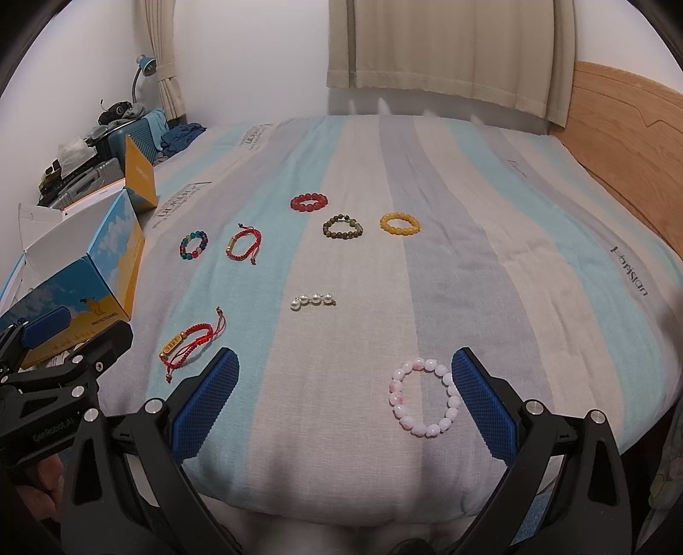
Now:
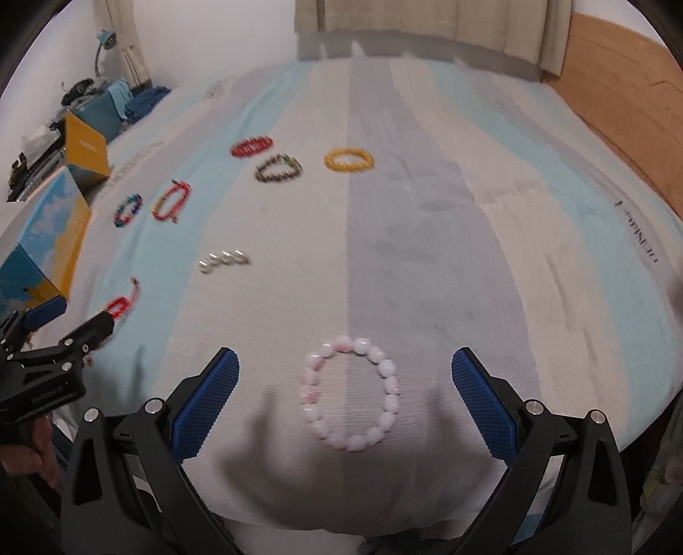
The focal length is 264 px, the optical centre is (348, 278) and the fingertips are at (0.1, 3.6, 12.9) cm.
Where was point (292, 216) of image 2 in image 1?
[364, 269]
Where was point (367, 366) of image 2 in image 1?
[434, 378]
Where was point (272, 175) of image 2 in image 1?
[339, 233]
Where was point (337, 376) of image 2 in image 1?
[415, 386]
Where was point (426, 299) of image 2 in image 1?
[469, 334]
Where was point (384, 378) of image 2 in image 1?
[446, 386]
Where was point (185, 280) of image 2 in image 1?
[276, 314]
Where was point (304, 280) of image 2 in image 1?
[383, 319]
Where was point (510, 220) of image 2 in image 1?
[525, 275]
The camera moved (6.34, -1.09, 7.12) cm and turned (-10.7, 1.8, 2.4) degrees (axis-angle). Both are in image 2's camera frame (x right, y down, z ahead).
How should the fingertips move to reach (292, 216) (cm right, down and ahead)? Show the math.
Same point in image 1: (364, 269)
Lens distortion: small
With the camera's turn undone = (364, 269) rotated by (10.7, -1.8, -2.4) degrees = (355, 218)
Parallax in x = 355 − 292 = 63 px
Pixels from centre = 355 − 348 = 7 px
Depth = (focal length × move right − pixels from centre × move ahead) / parallax = (264 × 6.34 − 7 × 7.12) / 63 = (1673.76 − 49.84) / 63 = 1623.92 / 63 = 25.8 cm
Right of the camera ≈ -5.7 cm
Down from the camera ≈ -6.3 cm
Offset = (right, down, depth) − fingertips = (-5.7, -6.3, 25.8) − (0.1, 3.6, 12.9) = (-5.8, -9.9, 12.9) cm
Would the fingertips close on that exact spot? no
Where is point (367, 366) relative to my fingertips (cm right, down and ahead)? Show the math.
Same point in image 1: (434, 378)
Lens distortion: too large to triangulate
Depth ≈ 16.8 cm
Right of the camera ≈ 1.2 cm
Down from the camera ≈ 5.8 cm
Offset = (right, down, depth) − fingertips = (1.2, 5.8, 16.8) − (0.1, 3.6, 12.9) = (1.1, 2.2, 3.9) cm
Would the fingertips close on that exact spot? no
